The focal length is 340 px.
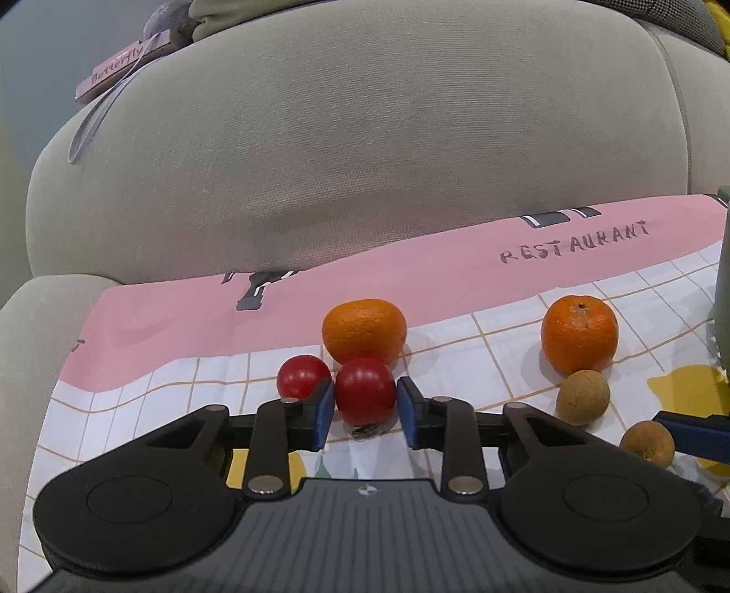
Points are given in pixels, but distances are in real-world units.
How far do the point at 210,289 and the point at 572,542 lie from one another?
0.32 m

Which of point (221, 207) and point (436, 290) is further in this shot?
point (221, 207)

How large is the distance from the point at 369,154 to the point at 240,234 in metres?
0.14

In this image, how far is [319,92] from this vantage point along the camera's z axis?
0.871 ft

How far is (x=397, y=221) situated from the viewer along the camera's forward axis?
30.5cm

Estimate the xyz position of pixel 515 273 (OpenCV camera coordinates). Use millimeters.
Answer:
(107, -23, 229)

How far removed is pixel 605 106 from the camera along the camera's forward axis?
0.26m

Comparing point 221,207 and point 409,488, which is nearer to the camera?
point 409,488

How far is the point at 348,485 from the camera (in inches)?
2.42

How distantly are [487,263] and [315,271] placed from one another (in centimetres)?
13.5

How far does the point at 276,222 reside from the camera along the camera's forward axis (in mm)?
307

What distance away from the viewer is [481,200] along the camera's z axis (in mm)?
297

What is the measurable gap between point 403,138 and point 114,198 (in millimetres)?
321

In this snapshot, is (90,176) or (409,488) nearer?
(409,488)

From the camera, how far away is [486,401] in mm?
159

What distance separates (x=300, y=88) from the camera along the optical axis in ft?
0.87

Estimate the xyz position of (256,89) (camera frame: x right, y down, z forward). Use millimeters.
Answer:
(-105, -204, 264)

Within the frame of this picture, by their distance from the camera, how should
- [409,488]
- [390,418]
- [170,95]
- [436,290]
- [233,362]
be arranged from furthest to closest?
[170,95] > [436,290] > [233,362] > [390,418] > [409,488]

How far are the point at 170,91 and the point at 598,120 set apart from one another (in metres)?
0.46

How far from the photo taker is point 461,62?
253 millimetres

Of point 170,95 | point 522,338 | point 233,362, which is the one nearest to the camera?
point 522,338

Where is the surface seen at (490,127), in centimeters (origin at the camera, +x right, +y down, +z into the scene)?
(11.5, -16.5, 27.2)

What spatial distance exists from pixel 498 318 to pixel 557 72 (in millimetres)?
277
